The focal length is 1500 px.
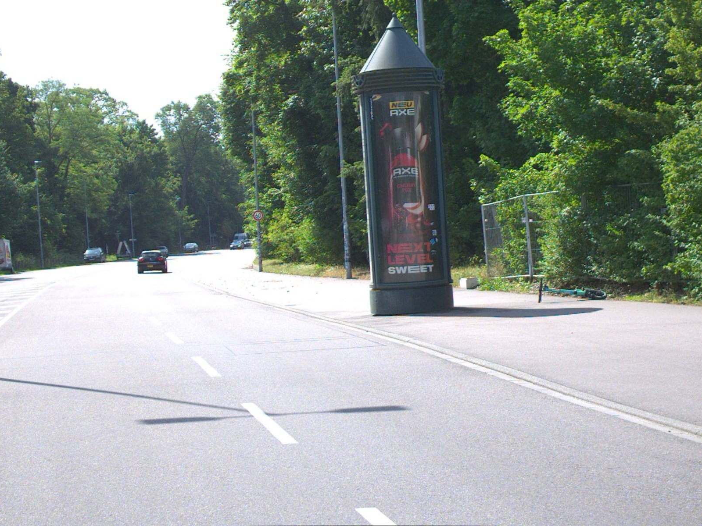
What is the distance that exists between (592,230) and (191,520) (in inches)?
859

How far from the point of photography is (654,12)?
27420mm

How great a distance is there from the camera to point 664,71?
89.8 ft

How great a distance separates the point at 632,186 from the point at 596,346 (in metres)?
10.6

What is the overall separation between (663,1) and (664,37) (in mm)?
775

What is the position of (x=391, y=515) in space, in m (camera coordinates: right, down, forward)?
(0.23, 1.45, 8.68)

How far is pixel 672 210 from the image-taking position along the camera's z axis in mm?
26981

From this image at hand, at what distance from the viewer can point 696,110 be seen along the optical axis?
25.9 m

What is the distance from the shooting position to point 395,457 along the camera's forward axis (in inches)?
435

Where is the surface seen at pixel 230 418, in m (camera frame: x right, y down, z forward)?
(-1.10, 1.41, 13.66)

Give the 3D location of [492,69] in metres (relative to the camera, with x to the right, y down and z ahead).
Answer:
(4.32, -5.87, 45.91)

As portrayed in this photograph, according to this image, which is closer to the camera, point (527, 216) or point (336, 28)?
point (527, 216)

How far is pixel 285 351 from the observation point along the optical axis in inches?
820

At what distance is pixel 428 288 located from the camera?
27.1 meters

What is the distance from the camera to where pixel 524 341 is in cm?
2026

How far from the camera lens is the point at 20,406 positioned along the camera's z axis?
15.3 meters

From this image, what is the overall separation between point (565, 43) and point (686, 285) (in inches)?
203

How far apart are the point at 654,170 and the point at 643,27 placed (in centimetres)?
342

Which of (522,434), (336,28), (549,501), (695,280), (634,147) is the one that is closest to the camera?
(549,501)

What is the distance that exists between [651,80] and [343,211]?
36.9 metres

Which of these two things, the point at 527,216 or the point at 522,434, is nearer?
the point at 522,434

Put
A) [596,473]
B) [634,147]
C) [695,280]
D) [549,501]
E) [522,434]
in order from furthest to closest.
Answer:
1. [634,147]
2. [695,280]
3. [522,434]
4. [596,473]
5. [549,501]

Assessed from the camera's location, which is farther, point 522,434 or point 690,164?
point 690,164
